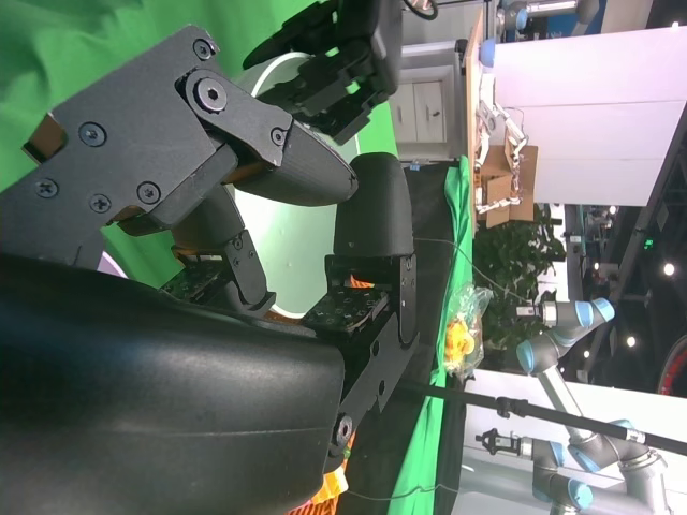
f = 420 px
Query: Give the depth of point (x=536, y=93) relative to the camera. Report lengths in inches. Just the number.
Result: 86
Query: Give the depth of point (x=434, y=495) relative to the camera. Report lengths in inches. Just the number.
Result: 41
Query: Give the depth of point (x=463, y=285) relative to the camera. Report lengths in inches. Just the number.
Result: 46
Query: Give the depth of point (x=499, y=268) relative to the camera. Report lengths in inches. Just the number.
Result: 171
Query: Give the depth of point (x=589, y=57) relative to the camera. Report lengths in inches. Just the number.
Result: 78
